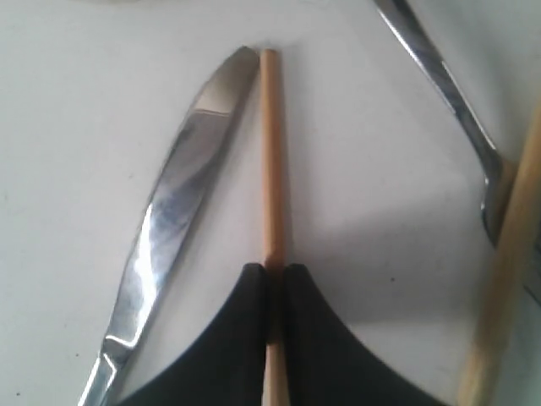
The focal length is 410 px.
The vector from the steel utensil handle at <448, 93> to the wooden chopstick at <270, 152> has a length of 5.2 cm.
The steel knife at <182, 194> appears at a camera distance of 13.0 cm.
Along the camera's viewing axis, the wooden chopstick at <270, 152> is 12.4 cm out.
The picture puts the spot at pixel <502, 308> at a depth of 11.0 cm.
Measured from the camera, the steel utensil handle at <448, 93> is 11.6 cm away.
Measured from the camera, the spot at pixel <137, 262> is 13.2 cm away.
The spot at pixel <74, 372> has a depth from the camera of 13.5 cm.
